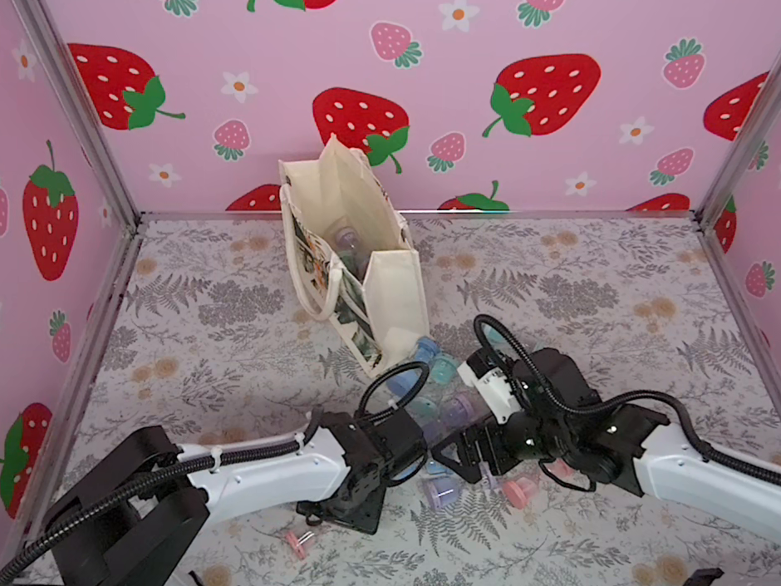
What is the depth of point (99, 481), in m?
0.470
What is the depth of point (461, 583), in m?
0.808
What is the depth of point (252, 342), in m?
1.050
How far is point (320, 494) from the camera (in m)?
0.592
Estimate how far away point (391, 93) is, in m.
1.067
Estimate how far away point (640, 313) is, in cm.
109.0
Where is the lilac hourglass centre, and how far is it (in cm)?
(441, 492), 84.7 cm
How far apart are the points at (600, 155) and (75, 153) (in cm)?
98.3
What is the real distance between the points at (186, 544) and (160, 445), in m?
0.078
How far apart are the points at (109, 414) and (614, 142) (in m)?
1.008
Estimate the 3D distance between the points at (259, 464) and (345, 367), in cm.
49.4
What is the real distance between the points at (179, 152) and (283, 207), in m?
0.334
